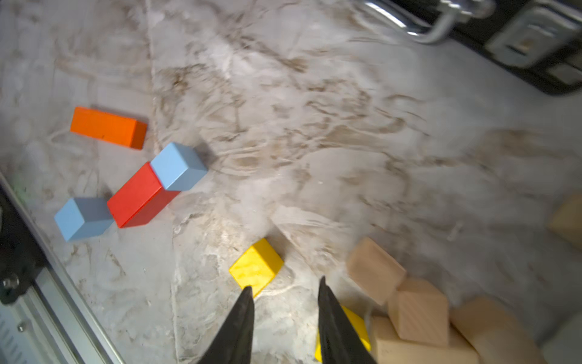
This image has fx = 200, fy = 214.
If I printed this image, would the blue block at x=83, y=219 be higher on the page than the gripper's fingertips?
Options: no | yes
yes
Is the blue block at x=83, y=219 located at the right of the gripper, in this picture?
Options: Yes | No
No
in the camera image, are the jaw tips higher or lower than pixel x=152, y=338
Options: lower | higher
higher
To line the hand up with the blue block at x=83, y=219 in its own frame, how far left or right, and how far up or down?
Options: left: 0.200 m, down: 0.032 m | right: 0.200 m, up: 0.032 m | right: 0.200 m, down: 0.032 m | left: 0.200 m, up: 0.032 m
left: 0.200 m, down: 0.032 m
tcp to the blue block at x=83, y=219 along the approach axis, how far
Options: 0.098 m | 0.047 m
0.098 m
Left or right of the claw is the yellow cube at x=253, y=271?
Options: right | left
left
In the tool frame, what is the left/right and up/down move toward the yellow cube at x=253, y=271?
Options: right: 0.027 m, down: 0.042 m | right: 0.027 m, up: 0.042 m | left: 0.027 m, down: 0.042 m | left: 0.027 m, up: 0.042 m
left: 0.027 m, down: 0.042 m
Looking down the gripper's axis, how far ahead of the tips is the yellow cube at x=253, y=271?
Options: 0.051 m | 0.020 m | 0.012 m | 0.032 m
0.051 m
